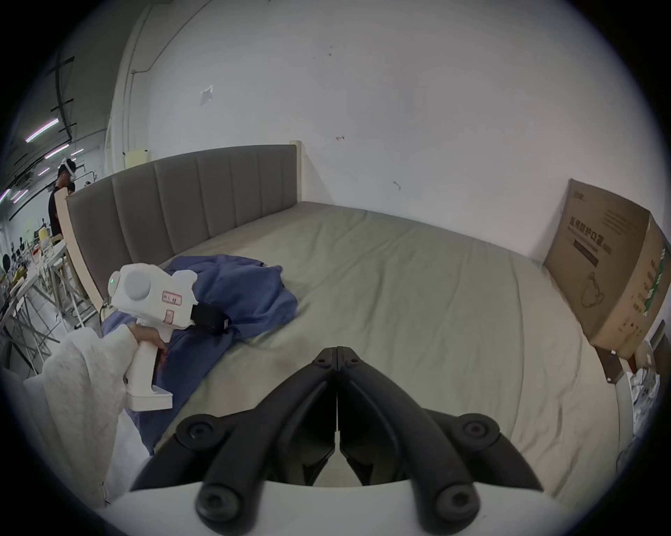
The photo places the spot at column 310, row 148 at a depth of 1020 mm.
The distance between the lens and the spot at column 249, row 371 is 269 mm.
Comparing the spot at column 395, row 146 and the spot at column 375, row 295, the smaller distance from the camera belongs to the spot at column 375, row 295.
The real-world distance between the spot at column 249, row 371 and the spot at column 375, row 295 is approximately 306 mm.
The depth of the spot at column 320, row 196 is 1146 mm.
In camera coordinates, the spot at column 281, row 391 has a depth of 68 mm.
